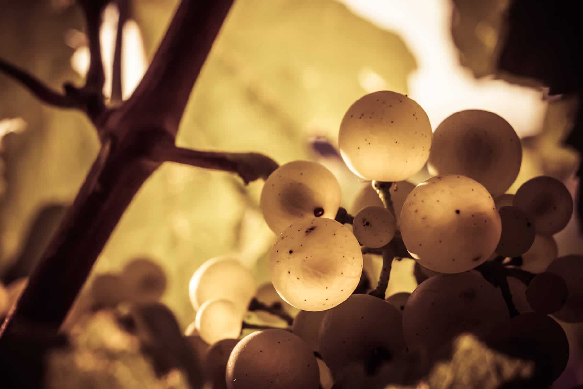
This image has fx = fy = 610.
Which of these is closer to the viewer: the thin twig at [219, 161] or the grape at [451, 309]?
the grape
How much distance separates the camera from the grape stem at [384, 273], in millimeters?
92 millimeters
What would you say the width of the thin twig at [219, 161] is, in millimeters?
3 millimeters
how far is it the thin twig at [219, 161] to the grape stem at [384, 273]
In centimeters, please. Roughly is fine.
3 centimeters
